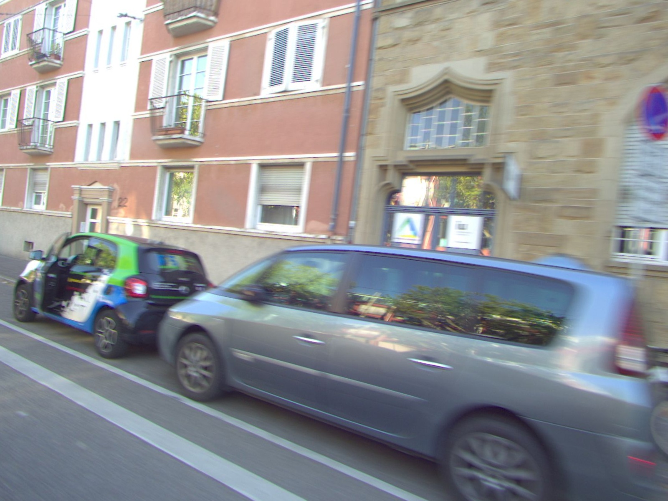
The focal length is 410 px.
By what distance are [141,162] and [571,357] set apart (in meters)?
12.4

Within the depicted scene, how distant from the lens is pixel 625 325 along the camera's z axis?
2526mm

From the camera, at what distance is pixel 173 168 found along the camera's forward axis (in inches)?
458

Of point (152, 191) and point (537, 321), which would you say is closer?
point (537, 321)

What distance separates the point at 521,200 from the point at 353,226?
3158 mm

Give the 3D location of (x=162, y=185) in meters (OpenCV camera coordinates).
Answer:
(-4.95, -1.82, 11.80)

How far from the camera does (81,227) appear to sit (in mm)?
13754

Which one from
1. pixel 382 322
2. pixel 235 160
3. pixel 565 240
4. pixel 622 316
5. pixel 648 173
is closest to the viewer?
pixel 622 316

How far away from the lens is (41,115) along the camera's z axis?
15953 millimetres

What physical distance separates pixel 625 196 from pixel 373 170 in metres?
4.23

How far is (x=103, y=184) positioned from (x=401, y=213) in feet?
33.2

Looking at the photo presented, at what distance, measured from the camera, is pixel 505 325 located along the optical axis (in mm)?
2778

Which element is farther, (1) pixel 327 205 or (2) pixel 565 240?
(1) pixel 327 205

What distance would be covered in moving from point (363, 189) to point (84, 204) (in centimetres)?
1054

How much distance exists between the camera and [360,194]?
334 inches

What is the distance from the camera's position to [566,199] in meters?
6.66

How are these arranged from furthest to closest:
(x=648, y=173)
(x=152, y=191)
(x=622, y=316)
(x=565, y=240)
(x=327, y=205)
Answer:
(x=152, y=191)
(x=327, y=205)
(x=565, y=240)
(x=648, y=173)
(x=622, y=316)

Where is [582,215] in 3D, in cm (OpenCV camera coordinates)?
(383, -52, 649)

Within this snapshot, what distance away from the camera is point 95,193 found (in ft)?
43.4

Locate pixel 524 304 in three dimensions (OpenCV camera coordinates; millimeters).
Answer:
(1263, 349, 2774)

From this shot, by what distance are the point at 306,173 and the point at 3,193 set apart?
598 inches

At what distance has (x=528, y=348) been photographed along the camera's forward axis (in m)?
2.70
